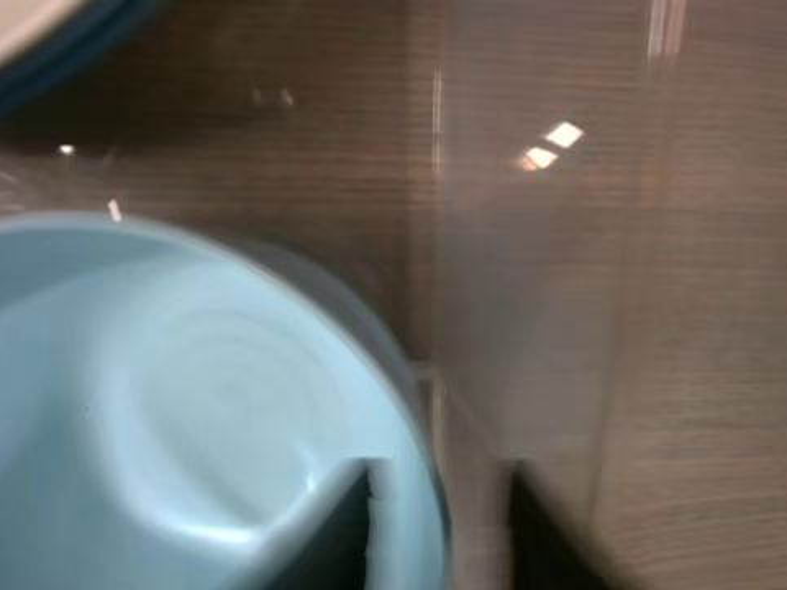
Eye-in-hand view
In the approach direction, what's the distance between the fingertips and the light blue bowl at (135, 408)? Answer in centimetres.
Approximately 6 cm
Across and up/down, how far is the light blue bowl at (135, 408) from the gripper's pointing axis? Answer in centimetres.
9 cm to the left, 3 cm down
